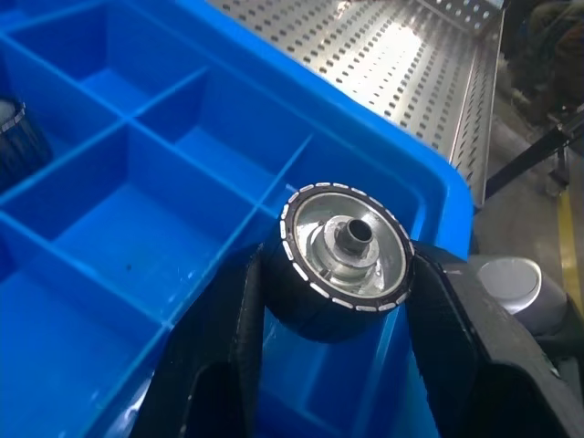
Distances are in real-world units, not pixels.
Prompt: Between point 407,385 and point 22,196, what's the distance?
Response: About 12.3 cm apart.

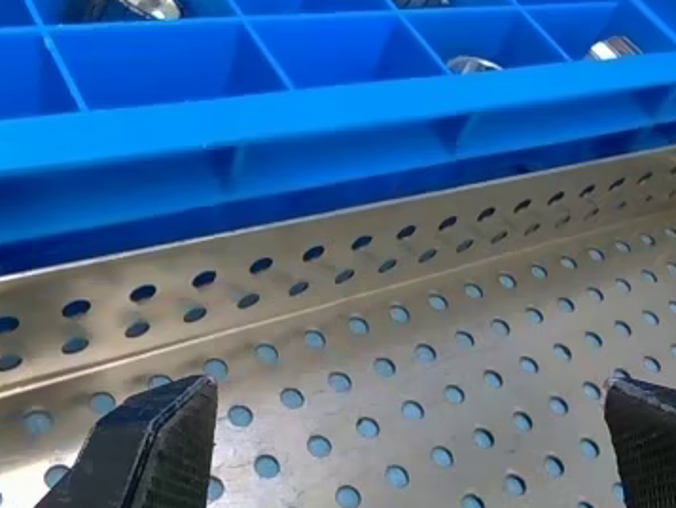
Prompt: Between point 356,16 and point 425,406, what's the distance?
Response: About 12.3 cm apart.

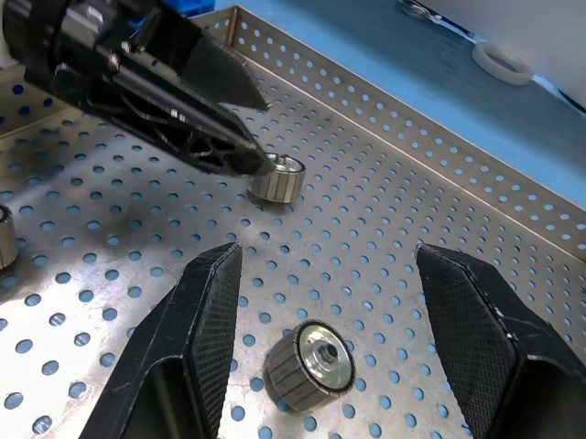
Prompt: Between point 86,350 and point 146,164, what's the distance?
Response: About 11.6 cm apart.

